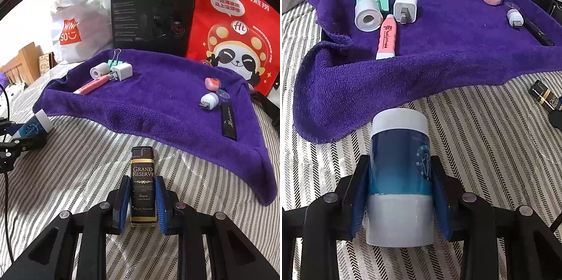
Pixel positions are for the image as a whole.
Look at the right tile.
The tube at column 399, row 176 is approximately 1.3in in width.
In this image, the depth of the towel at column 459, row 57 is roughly 5.3in.
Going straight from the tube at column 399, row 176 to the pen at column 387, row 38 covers 5.2in.
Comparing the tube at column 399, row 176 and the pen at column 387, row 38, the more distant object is the pen.
